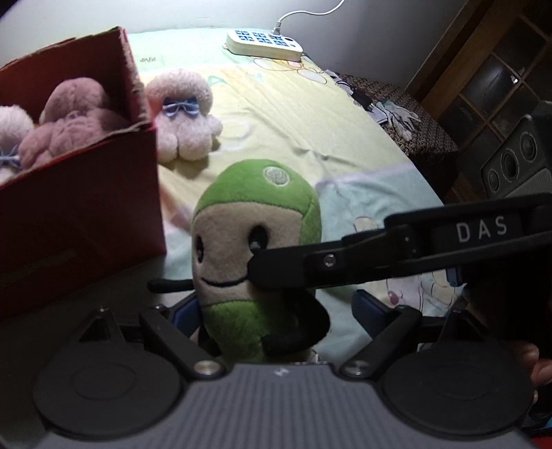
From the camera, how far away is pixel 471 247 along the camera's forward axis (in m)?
0.060

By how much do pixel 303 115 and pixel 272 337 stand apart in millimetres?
347

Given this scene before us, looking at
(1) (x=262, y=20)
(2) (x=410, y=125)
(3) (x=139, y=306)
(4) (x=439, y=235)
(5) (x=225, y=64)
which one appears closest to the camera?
(4) (x=439, y=235)

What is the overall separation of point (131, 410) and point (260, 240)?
0.301 feet

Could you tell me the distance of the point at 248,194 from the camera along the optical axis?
121mm

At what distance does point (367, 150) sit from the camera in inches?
15.05

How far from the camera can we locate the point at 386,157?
395 millimetres

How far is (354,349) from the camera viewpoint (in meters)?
0.209

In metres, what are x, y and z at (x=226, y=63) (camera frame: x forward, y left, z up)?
(0.401, 0.108, 0.313)

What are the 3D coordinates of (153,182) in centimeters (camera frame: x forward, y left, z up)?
(12.6, 7.1, 2.6)

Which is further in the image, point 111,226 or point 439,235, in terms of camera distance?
point 111,226

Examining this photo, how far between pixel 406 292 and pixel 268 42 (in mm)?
537

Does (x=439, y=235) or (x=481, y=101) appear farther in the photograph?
(x=481, y=101)

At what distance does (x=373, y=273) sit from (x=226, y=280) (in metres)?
0.066

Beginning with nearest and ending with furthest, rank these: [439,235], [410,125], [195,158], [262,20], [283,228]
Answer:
[439,235]
[283,228]
[195,158]
[262,20]
[410,125]

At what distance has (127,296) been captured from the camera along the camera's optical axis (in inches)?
6.59

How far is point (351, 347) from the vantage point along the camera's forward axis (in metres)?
0.209

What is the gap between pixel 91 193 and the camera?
100 millimetres

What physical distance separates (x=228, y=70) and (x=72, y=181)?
0.398 m

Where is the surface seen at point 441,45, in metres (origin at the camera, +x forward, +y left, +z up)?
(0.878, -0.816, 0.956)

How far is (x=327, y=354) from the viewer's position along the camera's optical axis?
0.200 meters

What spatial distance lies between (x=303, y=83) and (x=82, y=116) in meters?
0.409

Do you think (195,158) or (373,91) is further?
(373,91)
